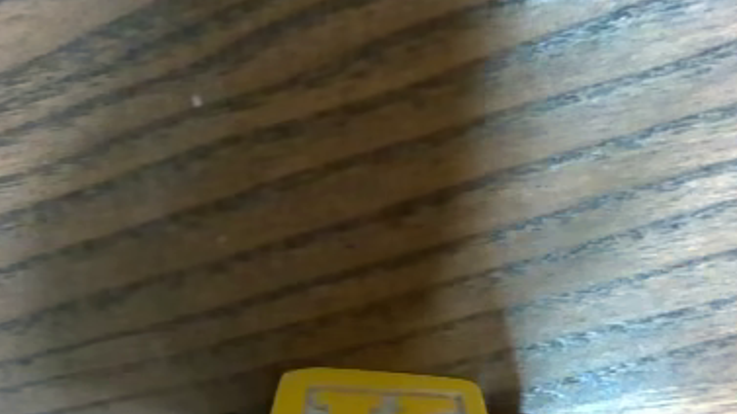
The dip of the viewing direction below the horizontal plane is 72°.
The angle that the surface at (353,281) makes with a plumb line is 90°.
